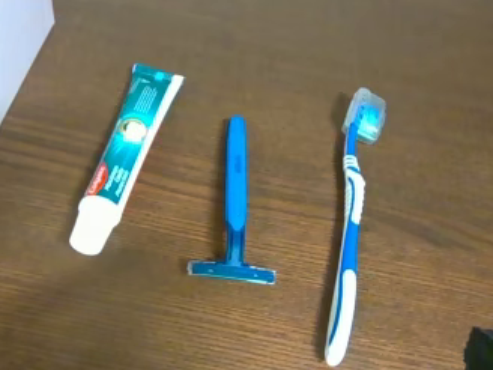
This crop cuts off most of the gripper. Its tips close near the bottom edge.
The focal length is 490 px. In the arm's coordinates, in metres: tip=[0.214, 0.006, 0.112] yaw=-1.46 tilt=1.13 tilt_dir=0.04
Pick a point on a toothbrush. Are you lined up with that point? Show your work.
Toothbrush: at (365, 110)
Where the gripper would land if lowered straight down: below the image
Gap right in the image ≈ 0.120 m
Gap up in the image ≈ 0.208 m
Image right, in the arm's axes = (cos(yaw), sin(yaw)) = (cos(-1.46), sin(-1.46)) = (0.111, -0.994)
Image up, in the arm's axes = (-sin(yaw), cos(yaw)) = (0.994, 0.111)
Move = gap right × image right + gap up × image up = 0.120 × (0.111, -0.994) + 0.208 × (0.994, 0.111) = (0.220, -0.096) m
Target = tip + move = (0.214, 0.006) + (0.220, -0.096) = (0.434, -0.090) m
Distance to move = √(0.220² + (-0.096)²) = 0.240 m
Lined up (within 0.02 m)? 0.240 ≥ 0.02, so no
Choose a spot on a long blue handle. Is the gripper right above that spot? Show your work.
Long blue handle: at (235, 173)
Where the gripper would land if lowered straight down: below the image
Gap right in the image ≈ 0.030 m
Gap up in the image ≈ 0.144 m
Image right, in the arm's axes = (cos(yaw), sin(yaw)) = (cos(-1.46), sin(-1.46)) = (0.111, -0.994)
Image up, in the arm's axes = (-sin(yaw), cos(yaw)) = (0.994, 0.111)
Move = gap right × image right + gap up × image up = 0.030 × (0.111, -0.994) + 0.144 × (0.994, 0.111) = (0.146, -0.014) m
Target = tip + move = (0.214, 0.006) + (0.146, -0.014) = (0.360, -0.008) m
Distance to move = √(0.146² + (-0.014)²) = 0.147 m
Lined up (within 0.02 m)? 0.147 ≥ 0.02, so no
